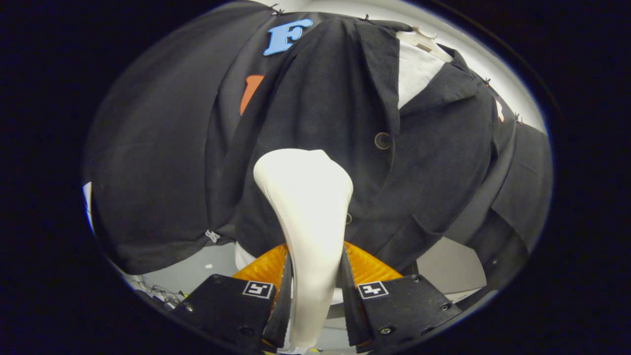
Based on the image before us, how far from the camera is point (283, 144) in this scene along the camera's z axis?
18.3cm

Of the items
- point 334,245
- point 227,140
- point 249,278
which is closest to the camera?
point 249,278

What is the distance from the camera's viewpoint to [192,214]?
2.446 feet

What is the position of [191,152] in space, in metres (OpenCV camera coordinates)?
(-0.660, -0.165, 0.595)

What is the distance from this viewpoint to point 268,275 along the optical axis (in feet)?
0.270

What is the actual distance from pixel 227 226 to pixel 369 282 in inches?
46.48

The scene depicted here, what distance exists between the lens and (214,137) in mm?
669

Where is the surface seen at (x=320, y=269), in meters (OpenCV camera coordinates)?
(0.000, 0.078, 0.103)

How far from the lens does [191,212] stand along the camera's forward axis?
0.730 meters

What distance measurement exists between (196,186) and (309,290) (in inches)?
36.68

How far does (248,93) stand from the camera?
1.955ft

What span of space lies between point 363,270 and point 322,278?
33 millimetres

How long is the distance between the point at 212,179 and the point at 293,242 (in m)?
0.877

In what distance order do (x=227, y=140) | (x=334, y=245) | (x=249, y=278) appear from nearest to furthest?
(x=249, y=278) → (x=334, y=245) → (x=227, y=140)

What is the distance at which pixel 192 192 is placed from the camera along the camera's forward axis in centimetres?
69.8

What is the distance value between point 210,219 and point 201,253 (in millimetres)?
342

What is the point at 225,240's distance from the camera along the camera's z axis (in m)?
0.992

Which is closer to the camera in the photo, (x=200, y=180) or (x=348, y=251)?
(x=348, y=251)

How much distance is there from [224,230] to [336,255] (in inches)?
46.44

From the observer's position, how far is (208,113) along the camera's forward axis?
22.48 inches

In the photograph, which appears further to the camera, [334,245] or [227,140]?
[227,140]

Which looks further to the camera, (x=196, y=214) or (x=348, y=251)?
(x=196, y=214)

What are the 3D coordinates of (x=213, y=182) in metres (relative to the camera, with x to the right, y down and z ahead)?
(-0.616, 0.016, 0.770)
